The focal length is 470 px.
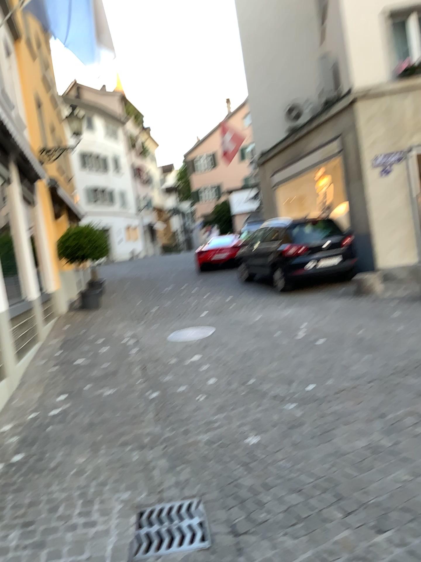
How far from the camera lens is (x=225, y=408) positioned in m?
4.04

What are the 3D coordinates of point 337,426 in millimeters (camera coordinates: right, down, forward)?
(936, 1102, 3402)

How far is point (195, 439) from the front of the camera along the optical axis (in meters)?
3.49

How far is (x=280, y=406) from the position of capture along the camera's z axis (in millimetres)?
3936

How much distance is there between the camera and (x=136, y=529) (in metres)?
2.48

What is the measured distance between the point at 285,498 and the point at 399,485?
631 millimetres

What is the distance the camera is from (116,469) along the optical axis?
3.16m

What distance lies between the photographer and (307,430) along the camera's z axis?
134 inches

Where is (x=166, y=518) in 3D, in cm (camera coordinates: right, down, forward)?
(-24, 133, 256)

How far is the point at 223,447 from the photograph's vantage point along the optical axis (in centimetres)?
328

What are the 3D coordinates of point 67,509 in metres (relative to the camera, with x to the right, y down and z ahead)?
(-0.82, 1.36, 2.71)

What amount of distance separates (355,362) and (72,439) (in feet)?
9.43

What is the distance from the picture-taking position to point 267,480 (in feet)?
9.01

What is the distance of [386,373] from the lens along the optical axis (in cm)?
441
